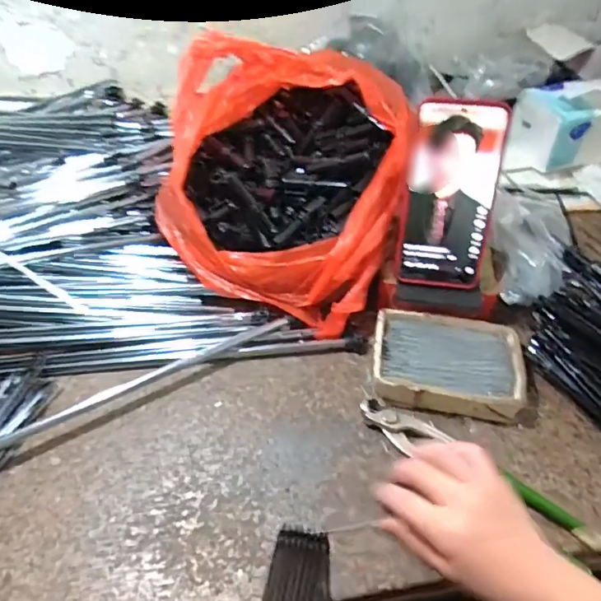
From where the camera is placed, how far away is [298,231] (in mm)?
494

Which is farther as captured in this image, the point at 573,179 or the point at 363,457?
the point at 573,179

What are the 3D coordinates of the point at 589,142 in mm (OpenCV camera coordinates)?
(373, -205, 624)

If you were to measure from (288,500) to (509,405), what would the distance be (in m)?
0.204

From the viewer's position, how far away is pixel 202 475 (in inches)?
15.79

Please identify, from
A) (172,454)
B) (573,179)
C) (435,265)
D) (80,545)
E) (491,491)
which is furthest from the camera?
(573,179)

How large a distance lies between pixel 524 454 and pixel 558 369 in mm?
96

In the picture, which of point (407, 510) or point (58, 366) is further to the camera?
point (58, 366)

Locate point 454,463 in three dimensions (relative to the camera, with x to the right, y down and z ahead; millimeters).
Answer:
(108, 115, 341)

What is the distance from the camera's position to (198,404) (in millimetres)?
444

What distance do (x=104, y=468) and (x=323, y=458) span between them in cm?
18.4

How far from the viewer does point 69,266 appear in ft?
1.718

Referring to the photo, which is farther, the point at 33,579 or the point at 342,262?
the point at 342,262

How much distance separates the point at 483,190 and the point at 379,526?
29.5cm

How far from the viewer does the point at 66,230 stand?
1.762 ft

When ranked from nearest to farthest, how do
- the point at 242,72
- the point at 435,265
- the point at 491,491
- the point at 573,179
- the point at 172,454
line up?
the point at 491,491 → the point at 172,454 → the point at 435,265 → the point at 242,72 → the point at 573,179

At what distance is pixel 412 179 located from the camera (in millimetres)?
433

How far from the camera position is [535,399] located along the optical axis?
441 millimetres

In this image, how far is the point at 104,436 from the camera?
1.392 feet

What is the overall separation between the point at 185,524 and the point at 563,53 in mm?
776

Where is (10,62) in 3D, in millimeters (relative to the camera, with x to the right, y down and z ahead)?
(-376, -308, 627)

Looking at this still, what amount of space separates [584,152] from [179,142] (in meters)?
0.520

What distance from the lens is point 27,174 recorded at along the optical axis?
540 millimetres
